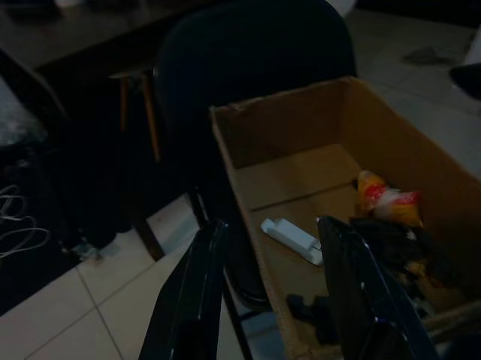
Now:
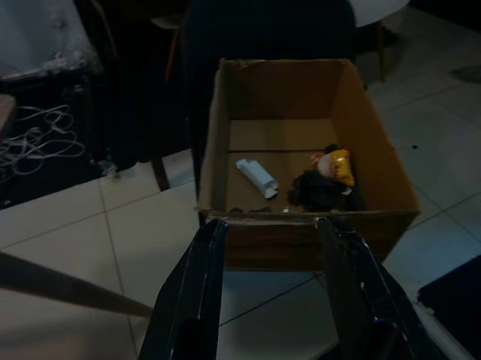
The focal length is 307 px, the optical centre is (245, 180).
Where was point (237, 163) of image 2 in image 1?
[263, 225]
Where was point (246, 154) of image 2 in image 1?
[267, 210]
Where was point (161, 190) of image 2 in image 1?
[155, 259]
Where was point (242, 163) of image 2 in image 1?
[268, 225]
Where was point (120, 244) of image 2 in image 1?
[127, 343]
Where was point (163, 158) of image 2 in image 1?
[147, 220]
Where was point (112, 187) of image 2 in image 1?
[95, 272]
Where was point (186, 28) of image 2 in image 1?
[161, 80]
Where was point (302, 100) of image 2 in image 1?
[308, 130]
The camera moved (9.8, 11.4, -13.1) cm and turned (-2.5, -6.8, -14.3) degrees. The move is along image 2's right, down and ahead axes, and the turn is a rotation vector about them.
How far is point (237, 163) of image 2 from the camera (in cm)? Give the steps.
Same point in image 1: (263, 225)
Lens distortion: small
Without the rotation = (263, 225) rotated by (2.5, 6.8, 14.3) degrees = (289, 220)
Disparity in y = 220 - 163 = 57 px
Pixels from centre = 220 - 180 = 40 px
Depth = (focal length × move down - pixels from centre × move ahead) / disparity = (307 × 11.4 - 40 × (-13.1)) / 57 = (3499.8 - (-524)) / 57 = 4023.8 / 57 = 70.6 cm
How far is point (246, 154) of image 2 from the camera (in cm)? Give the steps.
Same point in image 1: (267, 210)
Lens distortion: small
Without the rotation = (267, 210) rotated by (2.5, 6.8, 14.3) degrees = (297, 206)
Disparity in y = 206 - 154 = 52 px
Pixels from centre = 206 - 180 = 26 px
Depth = (focal length × move down - pixels from centre × move ahead) / disparity = (307 × 11.4 - 26 × (-13.1)) / 52 = (3499.8 - (-340.6)) / 52 = 3840.4 / 52 = 73.9 cm
